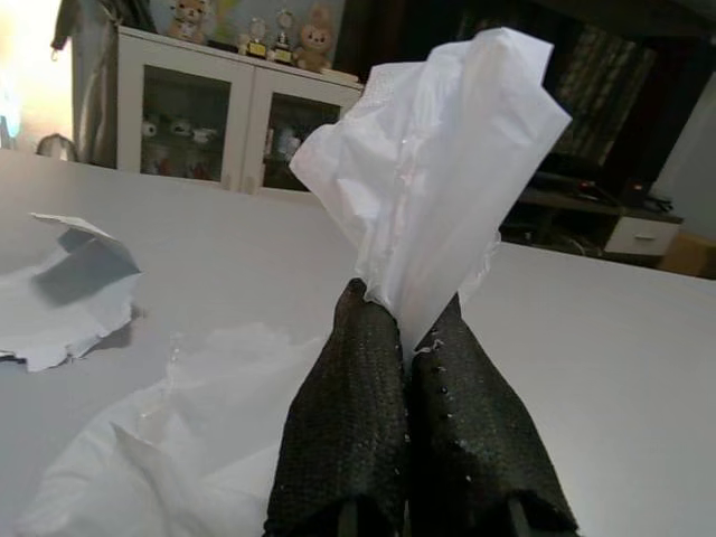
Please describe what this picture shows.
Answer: A dark two-fingered gripper holds a thin white sheet above a pale tabletop on which other white pieces lie, with furniture, trophies and plush toys in the background.
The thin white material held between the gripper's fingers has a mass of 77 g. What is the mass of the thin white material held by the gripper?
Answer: The material held by the gripper has a mass of 77 g.
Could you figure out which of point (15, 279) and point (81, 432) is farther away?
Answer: point (15, 279)
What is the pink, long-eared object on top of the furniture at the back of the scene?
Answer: A plush toy.
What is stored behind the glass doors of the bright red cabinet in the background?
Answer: The cabinet in the background is white rather than red, and some cups or similar small items appear to be behind its glass doors.
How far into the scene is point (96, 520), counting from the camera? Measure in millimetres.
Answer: 177
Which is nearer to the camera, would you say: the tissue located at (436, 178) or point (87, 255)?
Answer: tissue located at (436, 178)
